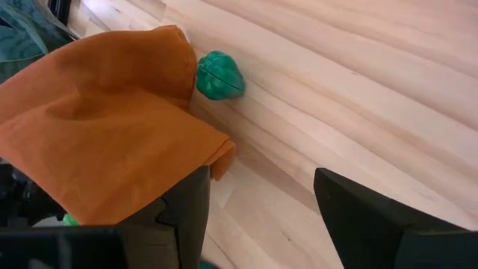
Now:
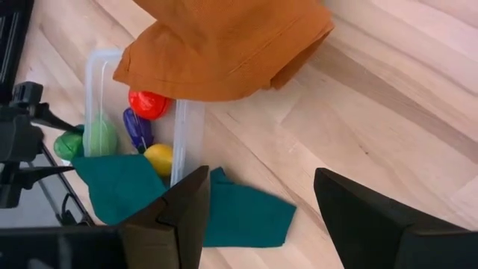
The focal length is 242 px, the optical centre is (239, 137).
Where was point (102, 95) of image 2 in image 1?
hidden
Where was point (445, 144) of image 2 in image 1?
hidden
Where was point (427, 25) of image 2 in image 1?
[314, 131]
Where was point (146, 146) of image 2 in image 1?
hidden
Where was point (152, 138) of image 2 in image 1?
hidden
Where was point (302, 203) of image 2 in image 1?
out of view
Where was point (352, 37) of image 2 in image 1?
[264, 139]
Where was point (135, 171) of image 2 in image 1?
hidden
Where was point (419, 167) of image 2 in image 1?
[329, 254]
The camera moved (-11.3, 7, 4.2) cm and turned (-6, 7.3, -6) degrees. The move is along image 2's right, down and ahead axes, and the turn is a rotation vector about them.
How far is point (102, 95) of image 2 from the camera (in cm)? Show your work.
Same point in image 1: hidden, so can't triangulate
Estimated depth ≈ 33.5 cm
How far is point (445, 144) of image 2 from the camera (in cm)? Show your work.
Same point in image 1: hidden, so can't triangulate
Estimated depth ≈ 20.1 cm
